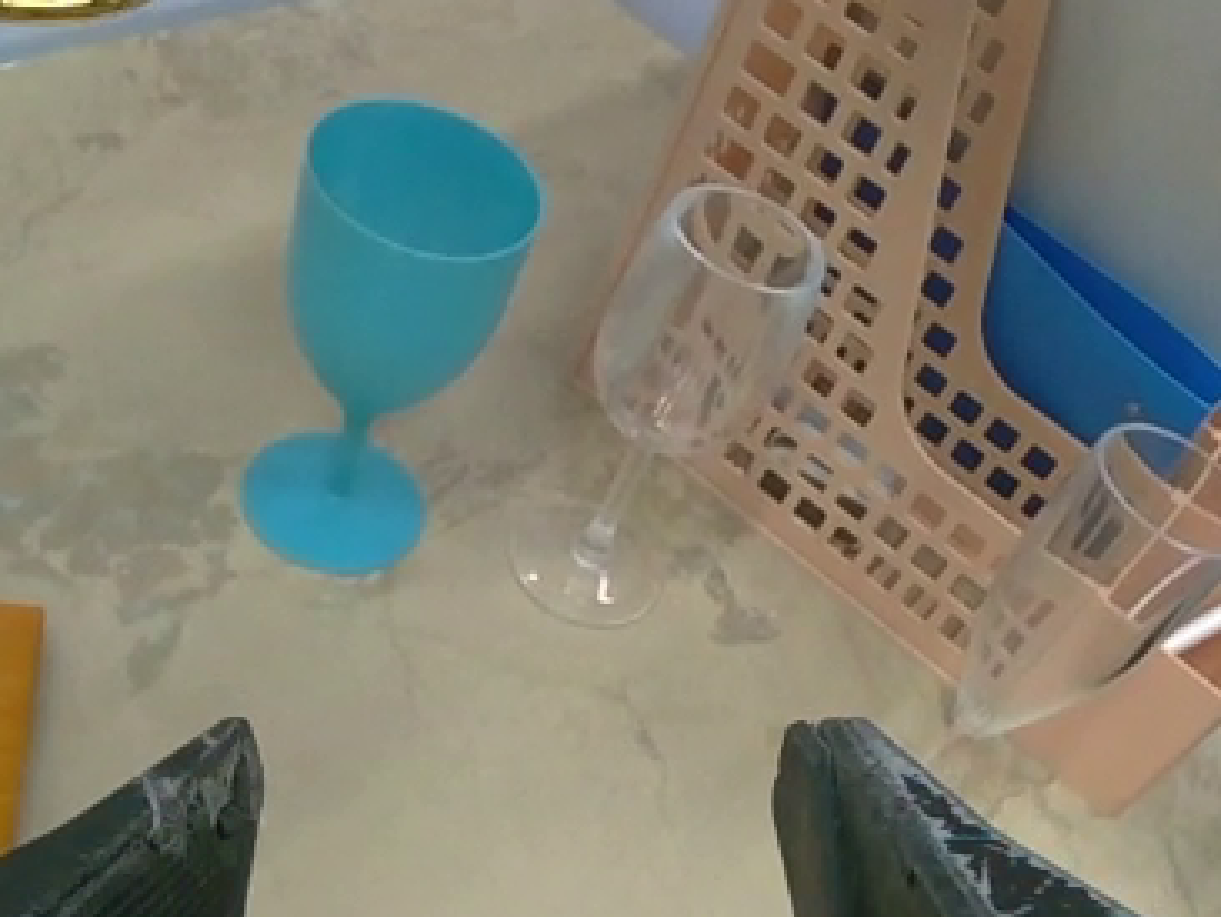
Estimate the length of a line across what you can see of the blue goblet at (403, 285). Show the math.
Physical size ≈ 18.3 cm
Opposite edges: (346, 572), (438, 111)
Size in pixels = √((438 - 346)² + (572 - 111)²) = 470 px
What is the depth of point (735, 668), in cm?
59.9
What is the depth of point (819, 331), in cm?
60.2
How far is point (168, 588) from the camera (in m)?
0.533
